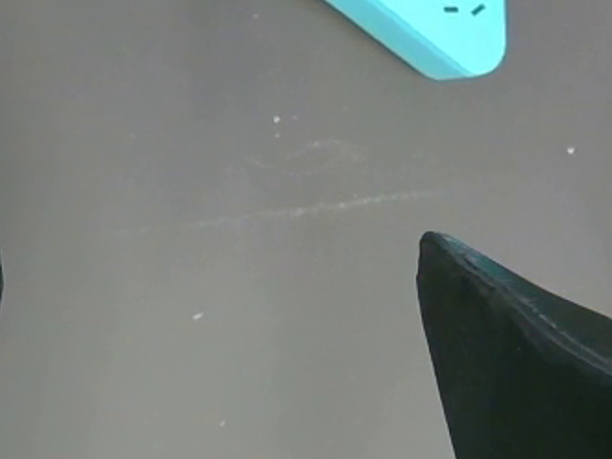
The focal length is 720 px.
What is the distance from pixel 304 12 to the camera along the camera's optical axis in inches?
12.22

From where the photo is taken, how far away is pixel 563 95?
359mm

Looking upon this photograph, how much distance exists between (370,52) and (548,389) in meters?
0.245

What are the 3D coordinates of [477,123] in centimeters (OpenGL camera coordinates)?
(7.9, 5.0, -34.7)

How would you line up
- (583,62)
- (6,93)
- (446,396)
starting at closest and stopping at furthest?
(446,396) < (6,93) < (583,62)

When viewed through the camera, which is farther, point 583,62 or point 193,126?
point 583,62

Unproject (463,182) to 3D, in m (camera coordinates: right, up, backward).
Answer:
(0.072, 0.023, -0.350)

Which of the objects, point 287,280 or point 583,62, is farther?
point 583,62

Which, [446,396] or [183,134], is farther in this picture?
[183,134]

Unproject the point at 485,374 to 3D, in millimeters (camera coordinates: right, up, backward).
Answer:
(27, -22, -120)

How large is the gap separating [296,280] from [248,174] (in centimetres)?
5.3

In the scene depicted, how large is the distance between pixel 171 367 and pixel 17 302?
7.3 centimetres

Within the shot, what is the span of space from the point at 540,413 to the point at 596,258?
0.989ft

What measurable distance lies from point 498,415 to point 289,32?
228 mm

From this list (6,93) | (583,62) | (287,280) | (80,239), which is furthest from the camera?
(583,62)

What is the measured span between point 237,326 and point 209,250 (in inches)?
1.47

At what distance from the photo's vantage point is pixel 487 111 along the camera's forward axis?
0.348 metres

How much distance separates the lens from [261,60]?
0.308m

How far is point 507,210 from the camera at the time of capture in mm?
361

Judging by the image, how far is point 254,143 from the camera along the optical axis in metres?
0.314

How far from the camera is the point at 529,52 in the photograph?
13.75 inches

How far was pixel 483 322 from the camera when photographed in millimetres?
120

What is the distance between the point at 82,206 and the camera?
0.968 feet
